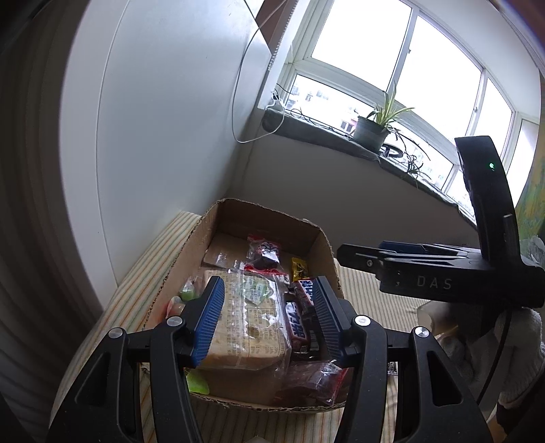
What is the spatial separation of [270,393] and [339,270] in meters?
0.248

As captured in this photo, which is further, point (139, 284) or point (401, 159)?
point (401, 159)

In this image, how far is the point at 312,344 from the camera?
19.4 centimetres

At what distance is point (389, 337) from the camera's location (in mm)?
64

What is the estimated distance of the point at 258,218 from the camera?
1.050 feet

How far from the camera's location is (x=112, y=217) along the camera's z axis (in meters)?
0.164

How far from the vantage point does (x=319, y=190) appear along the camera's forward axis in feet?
2.430

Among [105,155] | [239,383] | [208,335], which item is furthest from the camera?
[239,383]

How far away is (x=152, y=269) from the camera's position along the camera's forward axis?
0.770 feet

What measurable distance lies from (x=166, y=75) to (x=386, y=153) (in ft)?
4.136

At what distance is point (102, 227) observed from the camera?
14.8cm

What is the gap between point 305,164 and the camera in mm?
701

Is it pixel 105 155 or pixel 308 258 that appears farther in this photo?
pixel 308 258

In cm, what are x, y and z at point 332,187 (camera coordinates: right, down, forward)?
(23.4, -14.2, 72.8)

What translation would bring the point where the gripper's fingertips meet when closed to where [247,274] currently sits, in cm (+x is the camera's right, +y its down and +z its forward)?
(-2.3, 1.9, 10.1)

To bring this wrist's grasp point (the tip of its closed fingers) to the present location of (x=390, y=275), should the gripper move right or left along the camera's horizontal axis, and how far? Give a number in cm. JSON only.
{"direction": "right", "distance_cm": 6.8}

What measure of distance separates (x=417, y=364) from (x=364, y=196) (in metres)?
0.765

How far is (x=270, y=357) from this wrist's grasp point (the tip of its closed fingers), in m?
0.081

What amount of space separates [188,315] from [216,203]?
21.9cm

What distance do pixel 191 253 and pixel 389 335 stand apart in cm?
20.4

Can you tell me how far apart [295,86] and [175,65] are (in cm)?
131.4

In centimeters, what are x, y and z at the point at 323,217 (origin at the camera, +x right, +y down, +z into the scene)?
(21.3, -3.7, 79.0)

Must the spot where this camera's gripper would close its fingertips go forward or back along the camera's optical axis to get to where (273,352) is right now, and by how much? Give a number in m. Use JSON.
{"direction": "forward", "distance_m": 0.027}

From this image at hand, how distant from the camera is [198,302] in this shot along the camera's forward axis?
0.299 feet

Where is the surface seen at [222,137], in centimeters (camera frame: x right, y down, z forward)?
(-10.6, -20.6, 44.4)

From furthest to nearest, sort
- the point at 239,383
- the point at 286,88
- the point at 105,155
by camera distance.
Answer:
the point at 286,88, the point at 239,383, the point at 105,155
